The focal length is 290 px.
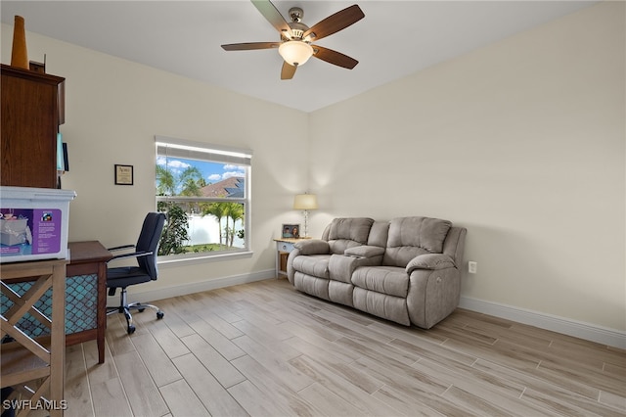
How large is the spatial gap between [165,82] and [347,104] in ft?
8.19

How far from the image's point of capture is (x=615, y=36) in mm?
2346

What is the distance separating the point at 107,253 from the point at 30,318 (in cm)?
58

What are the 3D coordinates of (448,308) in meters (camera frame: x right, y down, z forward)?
(1.33, 0.99, 2.85)

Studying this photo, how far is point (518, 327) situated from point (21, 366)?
11.5 ft

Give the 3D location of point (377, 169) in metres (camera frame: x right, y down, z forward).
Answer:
(0.89, -0.54, 4.05)

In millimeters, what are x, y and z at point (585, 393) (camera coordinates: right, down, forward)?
(1634, 1112, 1740)

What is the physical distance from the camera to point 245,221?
14.4ft

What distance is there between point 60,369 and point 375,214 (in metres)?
3.48

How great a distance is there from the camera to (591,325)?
2436 millimetres

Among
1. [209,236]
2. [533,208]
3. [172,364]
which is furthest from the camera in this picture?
[209,236]

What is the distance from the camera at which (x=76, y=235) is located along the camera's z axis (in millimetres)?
2971

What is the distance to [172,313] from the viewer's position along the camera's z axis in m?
3.02

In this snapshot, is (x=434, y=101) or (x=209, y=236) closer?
(x=434, y=101)

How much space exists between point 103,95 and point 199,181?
1373mm

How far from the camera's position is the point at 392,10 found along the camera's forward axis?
2.44m

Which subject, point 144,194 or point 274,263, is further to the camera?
point 274,263

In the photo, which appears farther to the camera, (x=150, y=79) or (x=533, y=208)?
(x=150, y=79)

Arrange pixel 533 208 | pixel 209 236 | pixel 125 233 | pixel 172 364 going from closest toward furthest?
pixel 172 364 → pixel 533 208 → pixel 125 233 → pixel 209 236

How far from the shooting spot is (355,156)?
4.33 metres

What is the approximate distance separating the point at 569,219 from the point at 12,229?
3707 millimetres

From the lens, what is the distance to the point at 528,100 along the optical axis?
277 cm

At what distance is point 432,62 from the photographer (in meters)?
3.36
